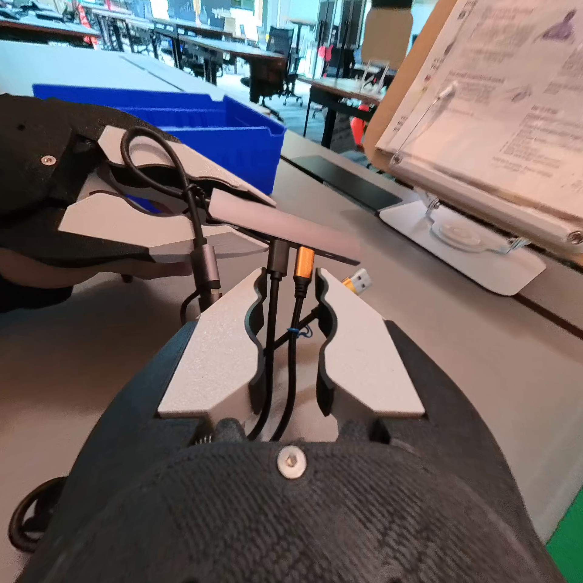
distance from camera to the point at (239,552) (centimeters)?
around 3.9 cm
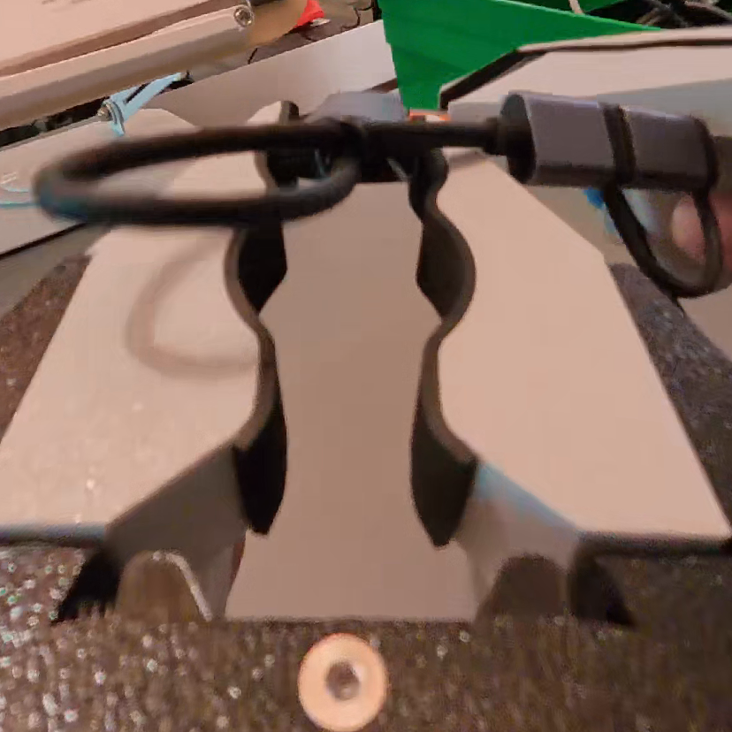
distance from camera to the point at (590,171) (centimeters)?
around 12.4 cm
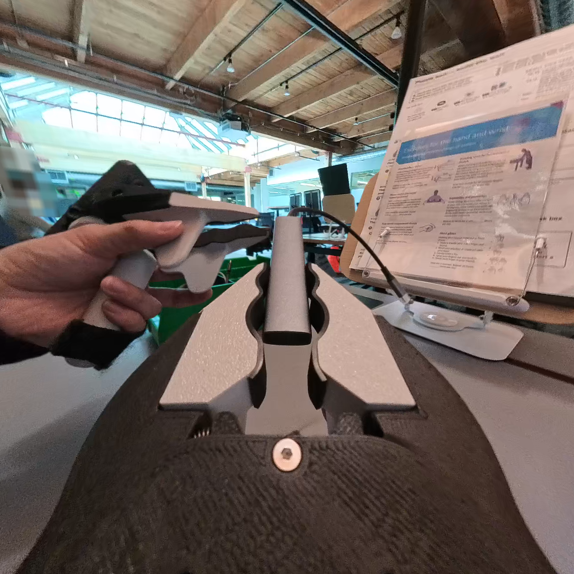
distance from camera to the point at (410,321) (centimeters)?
around 47.4 cm
